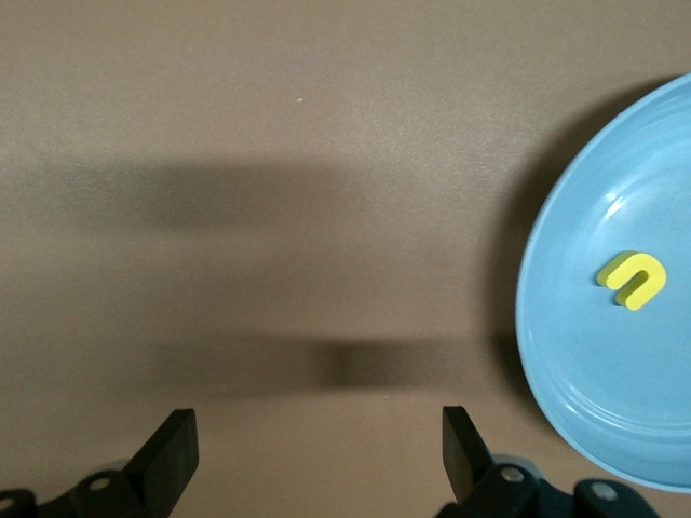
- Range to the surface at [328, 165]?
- About 19.0 centimetres
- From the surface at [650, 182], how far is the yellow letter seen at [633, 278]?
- About 4.5 centimetres
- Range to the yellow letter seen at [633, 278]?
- About 19.7 centimetres
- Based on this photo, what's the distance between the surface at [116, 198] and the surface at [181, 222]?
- About 3.2 centimetres
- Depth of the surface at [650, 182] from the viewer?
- About 18.9 centimetres
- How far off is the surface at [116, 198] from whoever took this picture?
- About 19.1 centimetres
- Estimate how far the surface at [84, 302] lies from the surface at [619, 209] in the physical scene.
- About 25.6 centimetres
